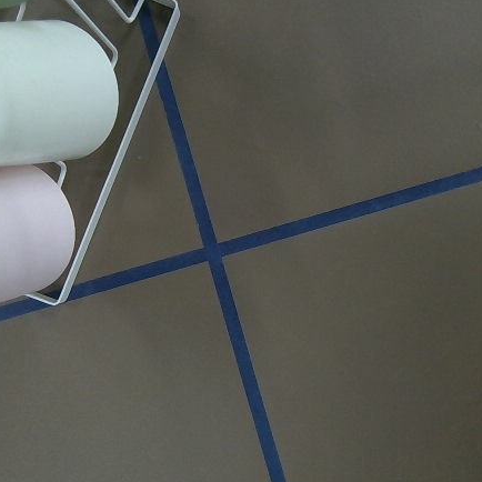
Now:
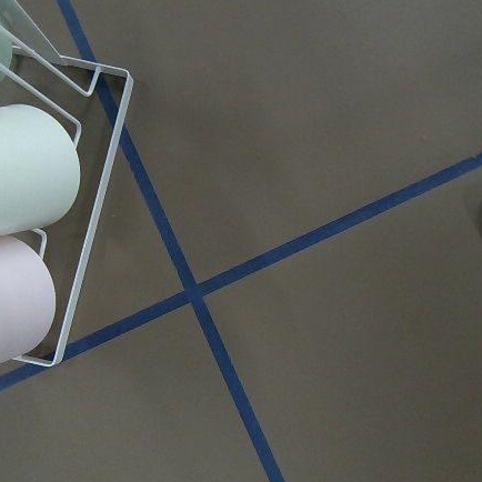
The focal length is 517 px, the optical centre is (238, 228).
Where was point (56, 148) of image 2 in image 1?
[99, 76]
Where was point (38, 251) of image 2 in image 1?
[58, 186]
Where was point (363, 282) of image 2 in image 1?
[391, 268]
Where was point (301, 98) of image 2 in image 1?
[358, 61]
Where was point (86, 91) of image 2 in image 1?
[128, 17]
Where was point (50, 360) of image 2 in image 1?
[55, 298]
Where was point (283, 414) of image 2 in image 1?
[287, 388]
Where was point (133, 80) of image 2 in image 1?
[180, 13]
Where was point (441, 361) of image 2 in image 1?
[456, 359]
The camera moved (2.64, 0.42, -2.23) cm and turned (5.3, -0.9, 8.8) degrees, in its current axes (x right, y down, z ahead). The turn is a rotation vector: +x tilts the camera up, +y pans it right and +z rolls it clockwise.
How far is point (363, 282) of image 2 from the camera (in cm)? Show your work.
Same point in image 1: (391, 268)
Lens distortion: small
With the camera's turn undone = (391, 268) rotated by (-5.3, 0.9, -8.8) degrees = (409, 292)
Parallax in x = 409 - 363 = 46 px
Pixels from centre = 409 - 238 = 171 px
Depth = (focal length * move right - pixels from centre * move ahead) / parallax = (517 * 2.64 - 171 * (-2.23)) / 46 = (1364.88 - (-381.33)) / 46 = 1746.21 / 46 = 38.0 cm
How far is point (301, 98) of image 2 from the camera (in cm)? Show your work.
Same point in image 1: (358, 61)
Lens distortion: small
With the camera's turn undone = (358, 61) rotated by (-5.3, 0.9, -8.8) degrees = (340, 95)
Parallax in x = 340 - 301 = 39 px
Pixels from centre = 340 - 238 = 102 px
Depth = (focal length * move right - pixels from centre * move ahead) / parallax = (517 * 2.64 - 102 * (-2.23)) / 39 = (1364.88 - (-227.46)) / 39 = 1592.34 / 39 = 40.8 cm
